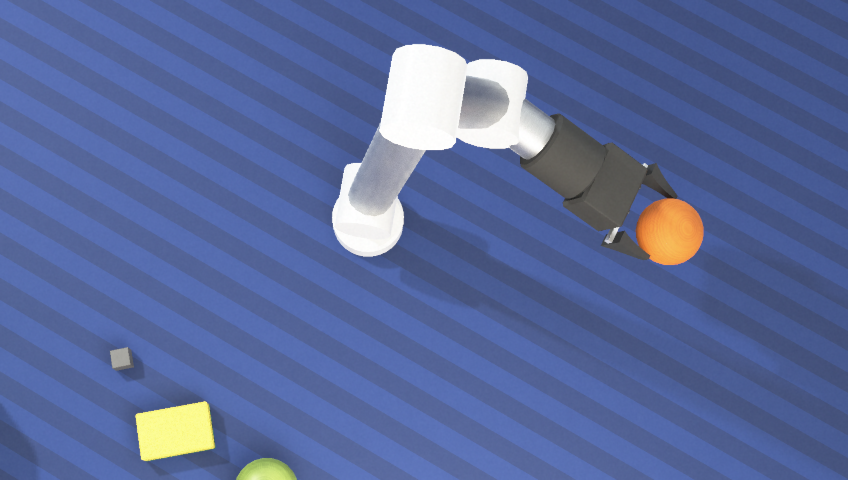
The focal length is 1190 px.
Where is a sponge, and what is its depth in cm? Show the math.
Position in the image: (175, 431)
Opposite edges: (138, 438), (211, 424)
Size in the image = sqrt((211 - 138)^2 + (438 - 424)^2) = 74 px
Real size ≈ 9.2 cm
Depth = focal length * real size / size in the image = 1190 * 9.2 / 74 = 147.9 cm
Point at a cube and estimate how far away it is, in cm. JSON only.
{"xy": [121, 359], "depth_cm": 151.7}
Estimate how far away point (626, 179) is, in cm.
136.6
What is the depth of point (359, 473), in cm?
151.5
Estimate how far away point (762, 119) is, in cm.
165.5
